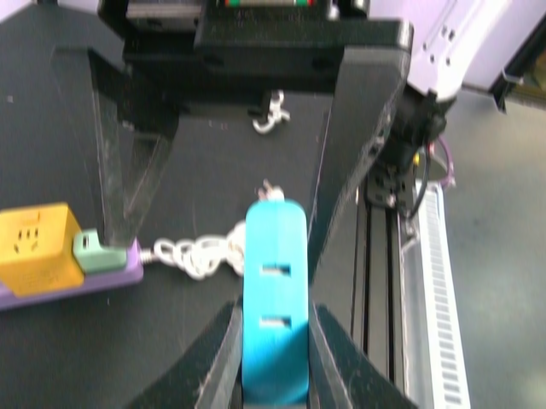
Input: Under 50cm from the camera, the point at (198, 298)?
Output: yes
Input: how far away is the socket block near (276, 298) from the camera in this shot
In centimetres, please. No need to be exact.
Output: 8cm
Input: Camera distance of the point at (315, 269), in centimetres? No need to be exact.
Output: 12cm
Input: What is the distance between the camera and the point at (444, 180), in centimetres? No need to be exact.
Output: 53cm
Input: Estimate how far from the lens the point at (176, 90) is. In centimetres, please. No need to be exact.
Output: 16cm
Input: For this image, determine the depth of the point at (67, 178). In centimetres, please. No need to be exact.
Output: 44cm
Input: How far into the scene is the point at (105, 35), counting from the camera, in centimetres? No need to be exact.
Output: 66cm
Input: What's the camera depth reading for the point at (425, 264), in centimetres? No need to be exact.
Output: 44cm
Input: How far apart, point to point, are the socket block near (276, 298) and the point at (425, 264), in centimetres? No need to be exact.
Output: 41cm
